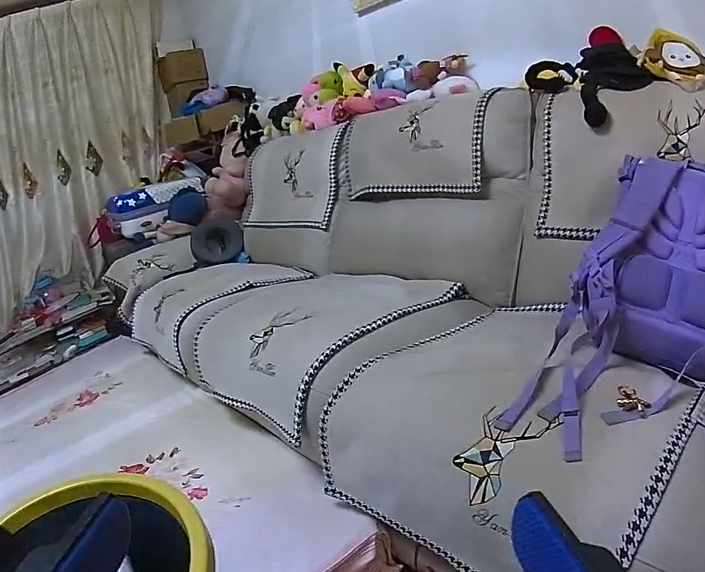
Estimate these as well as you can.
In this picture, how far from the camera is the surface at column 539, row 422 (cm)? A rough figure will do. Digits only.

60

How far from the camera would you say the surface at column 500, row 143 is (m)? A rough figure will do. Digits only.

1.18

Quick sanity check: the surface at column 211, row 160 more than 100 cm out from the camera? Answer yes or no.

yes

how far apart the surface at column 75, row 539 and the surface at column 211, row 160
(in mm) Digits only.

2570

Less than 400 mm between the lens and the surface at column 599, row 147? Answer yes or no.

no

